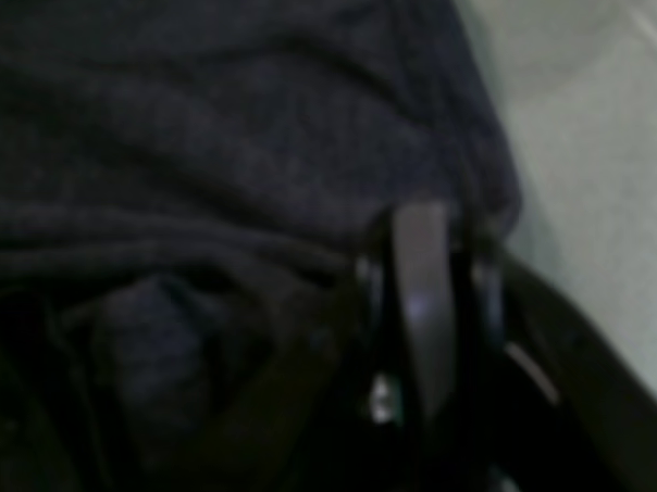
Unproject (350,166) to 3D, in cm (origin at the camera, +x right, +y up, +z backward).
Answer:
(0.7, 2.1, -16.3)

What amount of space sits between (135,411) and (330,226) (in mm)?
63

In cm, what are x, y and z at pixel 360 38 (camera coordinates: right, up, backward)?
(1.0, 6.0, -18.0)

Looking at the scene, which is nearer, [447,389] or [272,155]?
[447,389]

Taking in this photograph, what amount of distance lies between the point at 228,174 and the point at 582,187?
0.303ft

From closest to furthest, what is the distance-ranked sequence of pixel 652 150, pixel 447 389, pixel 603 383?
1. pixel 603 383
2. pixel 447 389
3. pixel 652 150

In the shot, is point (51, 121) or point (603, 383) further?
point (51, 121)

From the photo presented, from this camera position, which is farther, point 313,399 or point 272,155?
point 272,155

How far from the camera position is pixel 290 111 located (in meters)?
0.18

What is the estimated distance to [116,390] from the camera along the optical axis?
15.0 centimetres

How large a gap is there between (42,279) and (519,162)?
12.5 centimetres

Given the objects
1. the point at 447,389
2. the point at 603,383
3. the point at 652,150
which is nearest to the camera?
the point at 603,383

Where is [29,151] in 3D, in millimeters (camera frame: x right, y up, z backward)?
(-79, 25, -185)

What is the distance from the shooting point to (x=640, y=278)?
0.454 feet

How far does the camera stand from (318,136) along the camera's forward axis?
0.558ft

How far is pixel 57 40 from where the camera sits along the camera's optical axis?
201 mm

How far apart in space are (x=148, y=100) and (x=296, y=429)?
132mm

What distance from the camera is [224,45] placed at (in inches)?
7.42

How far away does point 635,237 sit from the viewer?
14.2cm

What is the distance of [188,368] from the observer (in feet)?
0.49

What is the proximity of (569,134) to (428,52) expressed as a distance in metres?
0.05

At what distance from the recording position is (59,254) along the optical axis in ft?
0.54

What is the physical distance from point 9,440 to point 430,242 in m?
0.12
